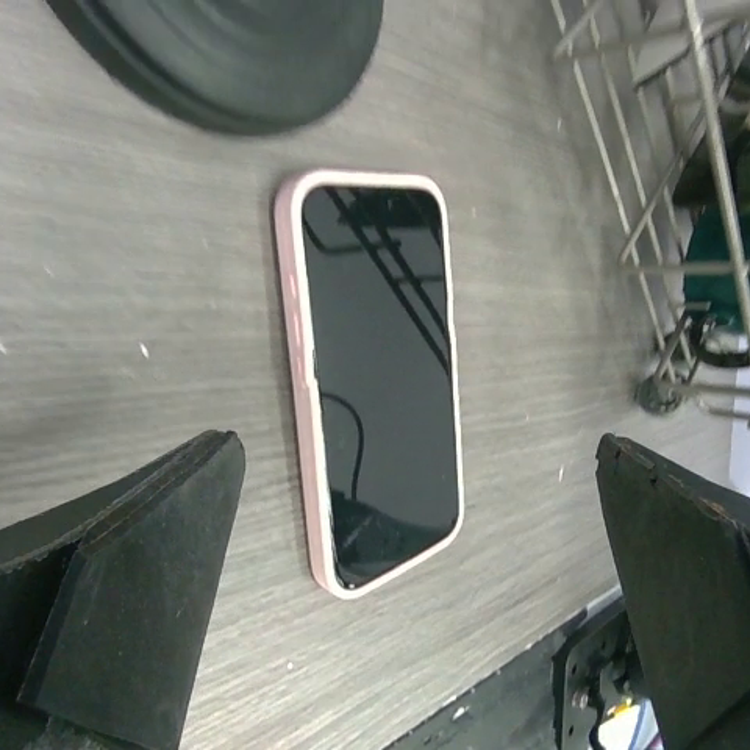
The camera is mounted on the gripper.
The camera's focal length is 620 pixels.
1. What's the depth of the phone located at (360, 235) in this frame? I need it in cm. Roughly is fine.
About 21 centimeters from the camera.
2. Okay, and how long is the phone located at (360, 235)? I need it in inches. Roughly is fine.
I'd put the phone located at (360, 235) at 6 inches.
